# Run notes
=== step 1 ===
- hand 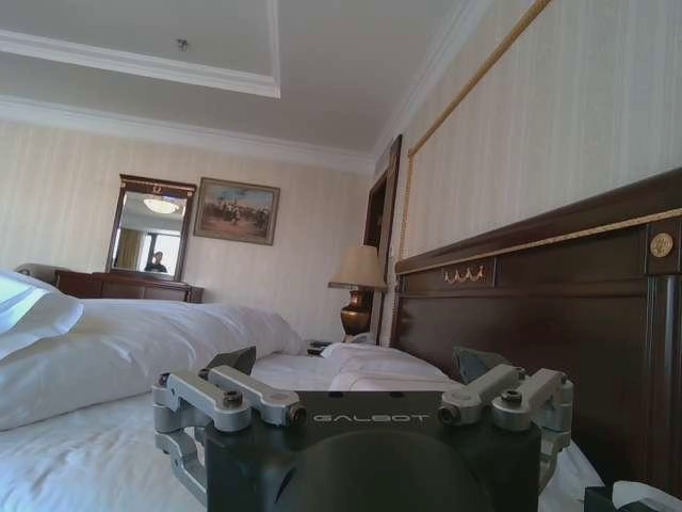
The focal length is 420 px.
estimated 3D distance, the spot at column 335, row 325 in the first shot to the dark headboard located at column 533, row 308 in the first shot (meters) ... 3.09
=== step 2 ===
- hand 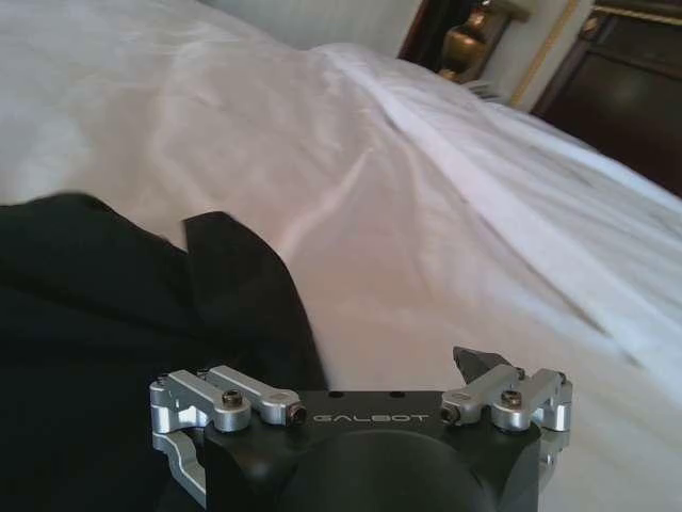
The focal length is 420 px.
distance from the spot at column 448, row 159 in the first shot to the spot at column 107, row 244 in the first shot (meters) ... 3.33
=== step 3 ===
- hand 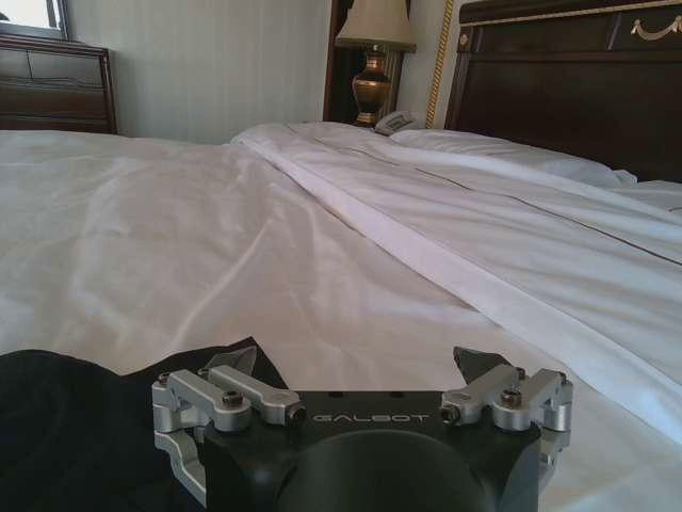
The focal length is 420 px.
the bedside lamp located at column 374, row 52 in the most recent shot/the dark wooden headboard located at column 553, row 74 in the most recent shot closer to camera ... dark wooden headboard
